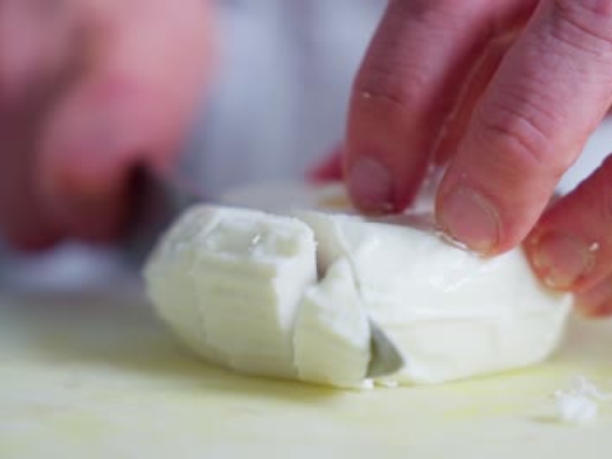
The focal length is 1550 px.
Give me the range from the camera to the point at (x=329, y=359).
[A] 915mm
[B] 323mm
[C] 646mm
[D] 457mm
=> B
Guess how far the cheese crumb at (x=579, y=402) is from the lens.
[A] 127mm
[B] 200mm
[C] 498mm
[D] 316mm
=> D
quick q: the point at (x=371, y=376) under 700mm from the cam?
[A] No
[B] Yes
=> B
